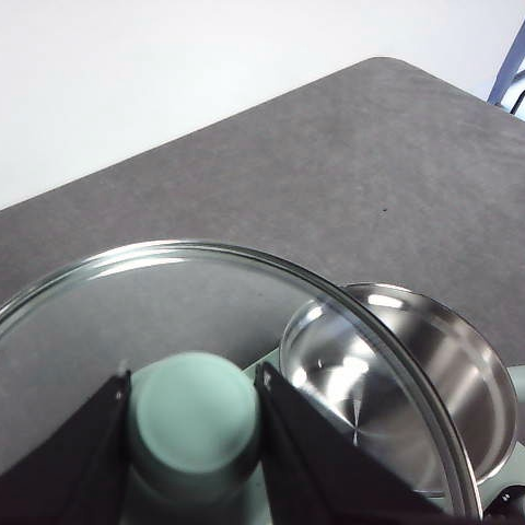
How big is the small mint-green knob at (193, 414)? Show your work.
Real size ≈ 3.0 cm
Endpoints: (193, 352), (193, 502)
Apparent size = 502 − 352 = 150 px
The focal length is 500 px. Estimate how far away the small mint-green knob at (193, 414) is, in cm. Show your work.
Distance = focal length × real size / apparent size = 500 × 3.0 / 150 = 10.0 cm
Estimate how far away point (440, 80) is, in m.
0.908
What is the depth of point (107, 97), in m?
0.634
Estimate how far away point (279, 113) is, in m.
0.814
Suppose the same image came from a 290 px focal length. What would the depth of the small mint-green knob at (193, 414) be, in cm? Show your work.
Distance = focal length × real size / apparent size = 290 × 3.0 / 150 = 5.8 cm
